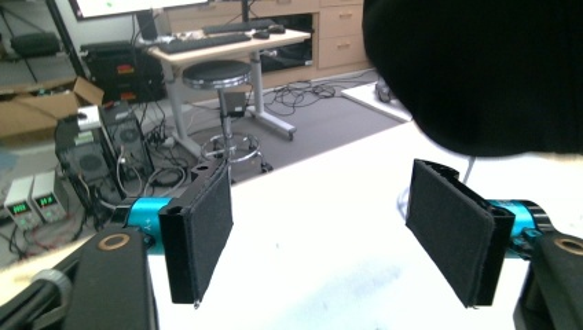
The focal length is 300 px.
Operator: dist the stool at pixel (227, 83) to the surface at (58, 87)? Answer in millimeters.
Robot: 1583 mm
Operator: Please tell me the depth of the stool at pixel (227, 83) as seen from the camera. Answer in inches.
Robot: 50 in
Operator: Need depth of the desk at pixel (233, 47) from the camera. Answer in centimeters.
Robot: 138 cm
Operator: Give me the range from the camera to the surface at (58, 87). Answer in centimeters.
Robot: 206 cm
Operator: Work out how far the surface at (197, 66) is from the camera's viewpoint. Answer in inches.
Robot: 54 in
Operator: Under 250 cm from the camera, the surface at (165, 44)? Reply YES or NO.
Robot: YES
